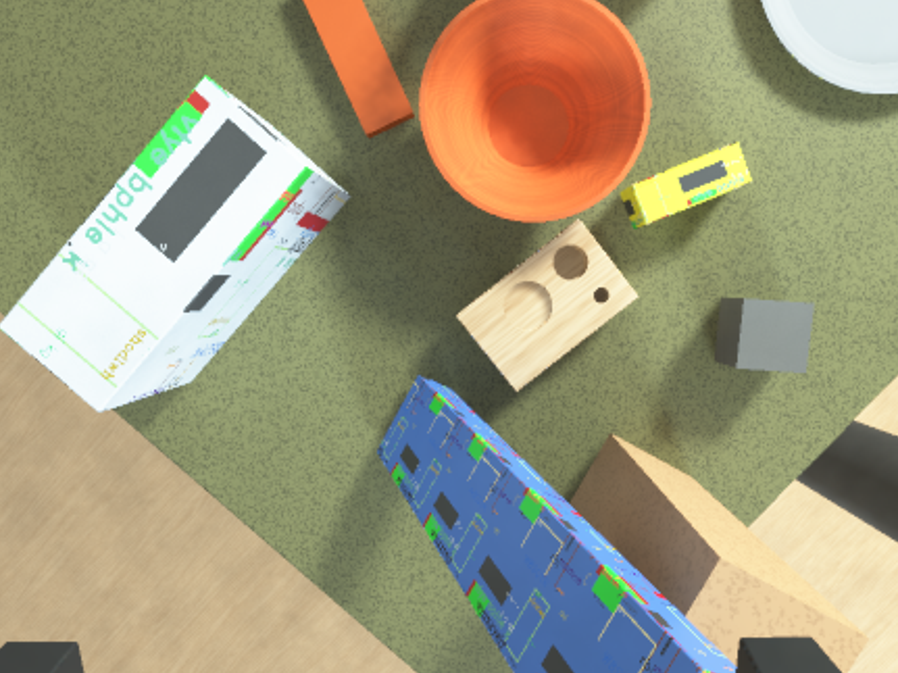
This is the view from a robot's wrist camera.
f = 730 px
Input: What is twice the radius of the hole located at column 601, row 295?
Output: around 0.008 meters
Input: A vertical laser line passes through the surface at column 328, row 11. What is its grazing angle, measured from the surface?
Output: around 90°
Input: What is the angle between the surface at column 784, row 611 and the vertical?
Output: around 90°
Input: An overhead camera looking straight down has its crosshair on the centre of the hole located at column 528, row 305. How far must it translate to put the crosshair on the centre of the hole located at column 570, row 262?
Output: around 0.030 meters
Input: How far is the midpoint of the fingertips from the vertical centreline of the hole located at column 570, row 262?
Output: around 0.082 meters
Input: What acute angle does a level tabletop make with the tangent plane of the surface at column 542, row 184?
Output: around 56°
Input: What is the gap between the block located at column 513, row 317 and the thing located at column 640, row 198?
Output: around 0.023 meters
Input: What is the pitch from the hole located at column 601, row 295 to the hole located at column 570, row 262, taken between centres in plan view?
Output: around 0.023 meters
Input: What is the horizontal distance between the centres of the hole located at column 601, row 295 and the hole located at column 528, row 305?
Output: around 0.037 meters
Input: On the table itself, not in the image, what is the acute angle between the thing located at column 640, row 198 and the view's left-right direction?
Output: around 22°
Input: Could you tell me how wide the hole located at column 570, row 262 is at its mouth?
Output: around 0.018 meters
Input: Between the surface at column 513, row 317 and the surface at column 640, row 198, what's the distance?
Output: around 0.085 meters
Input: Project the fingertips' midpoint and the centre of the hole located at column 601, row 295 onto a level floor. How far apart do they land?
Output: around 0.083 meters
